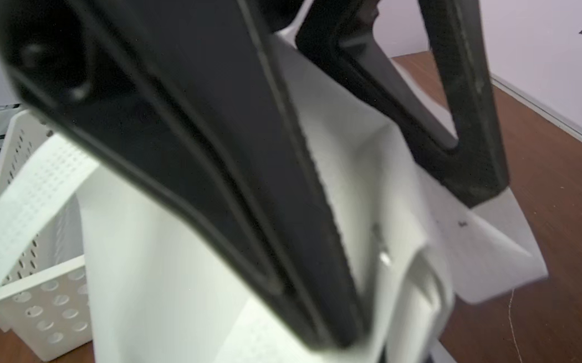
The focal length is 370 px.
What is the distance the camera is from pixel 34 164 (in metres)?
0.138

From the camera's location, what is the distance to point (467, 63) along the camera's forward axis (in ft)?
0.254

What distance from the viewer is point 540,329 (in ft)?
0.936

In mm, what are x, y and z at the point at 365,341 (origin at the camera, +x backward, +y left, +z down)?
(-65, -13, 25)

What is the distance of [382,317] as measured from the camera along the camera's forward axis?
64 mm

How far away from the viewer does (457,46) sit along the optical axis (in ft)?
0.254

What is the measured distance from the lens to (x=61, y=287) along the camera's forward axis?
1.011ft

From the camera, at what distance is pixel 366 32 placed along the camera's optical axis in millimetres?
111

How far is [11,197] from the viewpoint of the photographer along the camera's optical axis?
0.139 m

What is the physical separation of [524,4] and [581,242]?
372 millimetres

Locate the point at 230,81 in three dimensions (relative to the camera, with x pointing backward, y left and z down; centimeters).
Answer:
(-4.9, 0.7, -1.2)

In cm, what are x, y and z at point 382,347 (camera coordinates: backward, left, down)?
(-6.5, -1.6, 2.6)

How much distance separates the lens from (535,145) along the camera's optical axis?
0.472 meters

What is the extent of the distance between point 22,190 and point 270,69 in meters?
0.117
